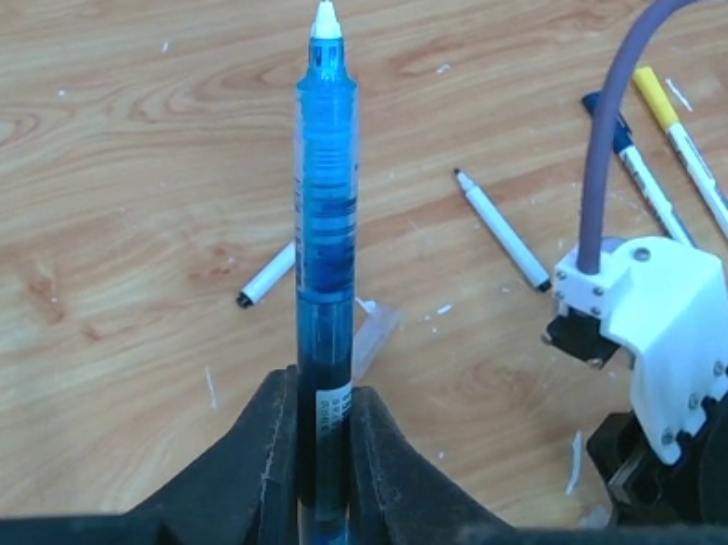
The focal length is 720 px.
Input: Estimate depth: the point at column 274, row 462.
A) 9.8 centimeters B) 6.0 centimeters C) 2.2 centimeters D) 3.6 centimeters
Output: A)
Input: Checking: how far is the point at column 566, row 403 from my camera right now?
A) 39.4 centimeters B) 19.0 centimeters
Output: A)
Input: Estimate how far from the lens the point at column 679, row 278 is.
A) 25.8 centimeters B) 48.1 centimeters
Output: A)
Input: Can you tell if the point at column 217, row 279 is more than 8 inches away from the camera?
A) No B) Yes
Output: B)
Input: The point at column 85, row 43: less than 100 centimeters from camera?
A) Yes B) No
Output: A)
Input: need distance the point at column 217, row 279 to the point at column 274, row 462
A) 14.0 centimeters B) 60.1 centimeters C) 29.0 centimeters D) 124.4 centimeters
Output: C)
